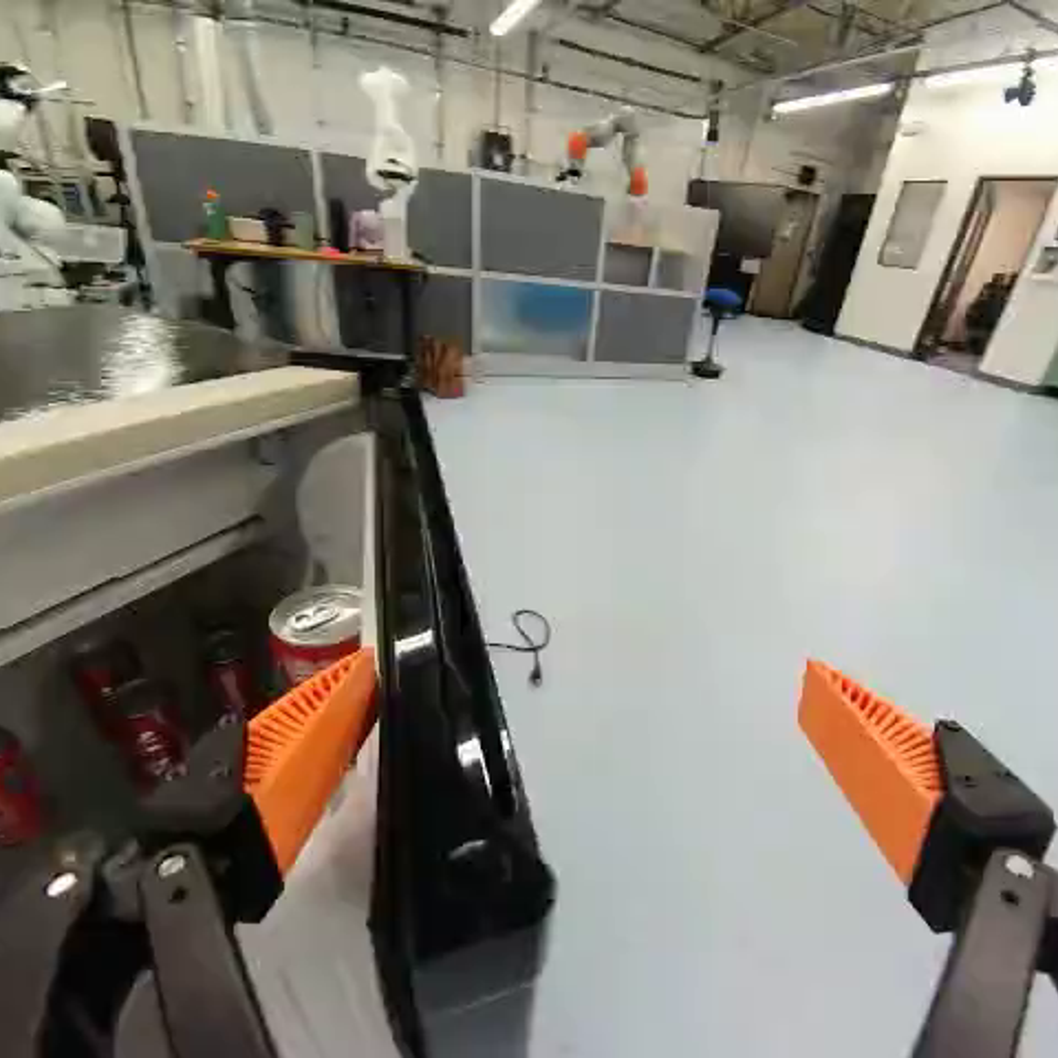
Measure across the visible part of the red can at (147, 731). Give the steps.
Real span ≈ 5.8 cm
Edges: (118, 742), (176, 721)
Apparent span = √((176 − 118)² + (742 − 721)²) = 62 px
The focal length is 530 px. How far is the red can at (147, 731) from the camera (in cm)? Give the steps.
Depth = focal length × real span ÷ apparent span = 530 × 5.8 ÷ 62 = 49.6 cm
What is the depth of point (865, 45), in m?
6.394
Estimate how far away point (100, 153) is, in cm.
508.8
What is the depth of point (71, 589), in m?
0.368
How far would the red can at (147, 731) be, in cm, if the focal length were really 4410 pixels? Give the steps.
Depth = focal length × real span ÷ apparent span = 4410 × 5.8 ÷ 62 = 412.5 cm
